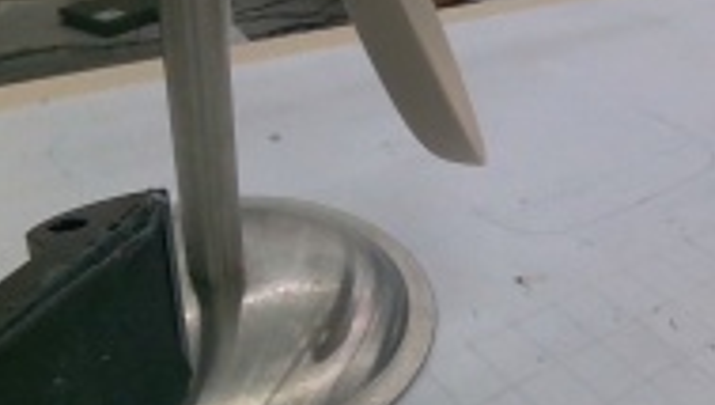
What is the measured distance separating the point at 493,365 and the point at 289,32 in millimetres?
2147

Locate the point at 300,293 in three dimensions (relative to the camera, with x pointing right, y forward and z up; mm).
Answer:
(-19, 303, -32)

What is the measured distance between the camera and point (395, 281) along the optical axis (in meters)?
0.312

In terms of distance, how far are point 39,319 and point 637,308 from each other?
269 mm

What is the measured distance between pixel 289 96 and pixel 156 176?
101mm

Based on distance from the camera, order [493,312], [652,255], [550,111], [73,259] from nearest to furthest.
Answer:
[73,259], [493,312], [652,255], [550,111]

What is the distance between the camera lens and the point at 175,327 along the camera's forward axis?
90mm

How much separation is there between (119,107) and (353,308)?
0.209 m

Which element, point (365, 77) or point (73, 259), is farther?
point (365, 77)

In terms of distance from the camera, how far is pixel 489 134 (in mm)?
424

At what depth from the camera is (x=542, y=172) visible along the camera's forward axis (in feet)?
1.281

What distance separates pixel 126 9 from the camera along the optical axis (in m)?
2.369

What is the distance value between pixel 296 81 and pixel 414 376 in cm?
24.7

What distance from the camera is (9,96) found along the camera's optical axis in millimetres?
472

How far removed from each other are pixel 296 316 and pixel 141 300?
21.1 cm

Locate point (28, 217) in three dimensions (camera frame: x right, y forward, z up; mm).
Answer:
(-131, 359, -6)

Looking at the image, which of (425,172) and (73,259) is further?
(425,172)

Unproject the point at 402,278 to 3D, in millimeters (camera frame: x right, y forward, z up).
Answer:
(18, 314, -29)

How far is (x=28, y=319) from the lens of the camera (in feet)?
0.223

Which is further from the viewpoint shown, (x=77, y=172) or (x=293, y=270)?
(x=77, y=172)

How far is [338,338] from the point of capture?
11.18 inches

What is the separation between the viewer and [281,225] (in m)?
0.339

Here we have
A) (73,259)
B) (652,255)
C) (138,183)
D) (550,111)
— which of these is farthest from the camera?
(550,111)
